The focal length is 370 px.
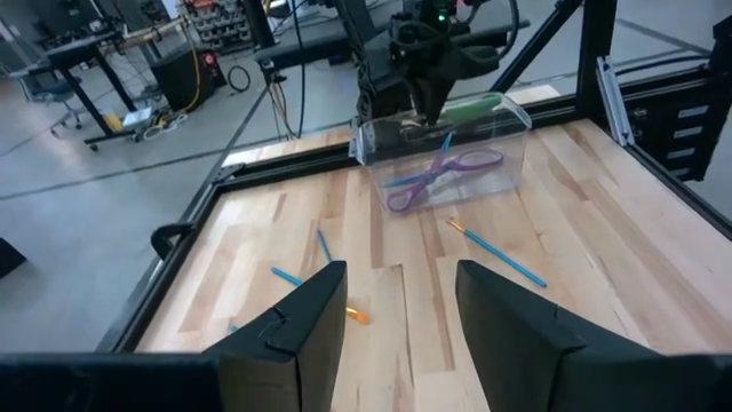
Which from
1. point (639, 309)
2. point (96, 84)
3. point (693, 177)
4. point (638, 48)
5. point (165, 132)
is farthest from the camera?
point (96, 84)

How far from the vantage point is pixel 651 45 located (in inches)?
117.37

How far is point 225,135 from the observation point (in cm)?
353.3

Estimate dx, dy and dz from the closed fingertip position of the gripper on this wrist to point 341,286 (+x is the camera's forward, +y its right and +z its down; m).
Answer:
(-0.018, -0.017, 0.000)

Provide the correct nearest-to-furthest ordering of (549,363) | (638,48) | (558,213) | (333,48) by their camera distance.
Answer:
1. (549,363)
2. (558,213)
3. (333,48)
4. (638,48)

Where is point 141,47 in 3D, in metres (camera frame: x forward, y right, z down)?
(4.498, -2.795, -1.987)

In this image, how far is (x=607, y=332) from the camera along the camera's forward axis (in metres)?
0.065

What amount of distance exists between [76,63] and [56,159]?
3.857 feet

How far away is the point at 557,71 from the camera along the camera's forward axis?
2759 millimetres

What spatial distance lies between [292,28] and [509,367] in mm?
1368

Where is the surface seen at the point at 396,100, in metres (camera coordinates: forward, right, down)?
(0.610, 0.045, -0.180)

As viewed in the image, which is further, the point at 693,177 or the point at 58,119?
the point at 58,119

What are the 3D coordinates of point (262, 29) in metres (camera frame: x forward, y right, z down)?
(1.087, -0.315, -0.532)

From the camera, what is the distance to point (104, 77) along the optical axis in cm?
472.8

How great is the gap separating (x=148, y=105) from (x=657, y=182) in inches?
205.80

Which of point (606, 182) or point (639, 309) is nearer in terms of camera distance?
point (639, 309)

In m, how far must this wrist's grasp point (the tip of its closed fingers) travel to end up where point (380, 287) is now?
0.370

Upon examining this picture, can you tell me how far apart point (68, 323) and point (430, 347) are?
2.292 m

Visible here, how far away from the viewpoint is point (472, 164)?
0.534 meters

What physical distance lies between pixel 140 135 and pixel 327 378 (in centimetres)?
470.7

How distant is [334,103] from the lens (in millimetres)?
3465

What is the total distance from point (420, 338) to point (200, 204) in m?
0.526

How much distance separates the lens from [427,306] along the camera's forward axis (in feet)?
1.418

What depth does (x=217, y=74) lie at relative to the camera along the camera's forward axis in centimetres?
475.2

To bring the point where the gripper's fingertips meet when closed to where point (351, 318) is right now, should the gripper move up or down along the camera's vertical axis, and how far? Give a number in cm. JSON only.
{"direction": "down", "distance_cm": 11.1}

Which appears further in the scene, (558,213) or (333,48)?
(333,48)

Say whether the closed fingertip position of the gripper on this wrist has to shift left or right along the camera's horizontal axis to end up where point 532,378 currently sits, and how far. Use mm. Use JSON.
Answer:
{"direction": "right", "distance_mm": 20}
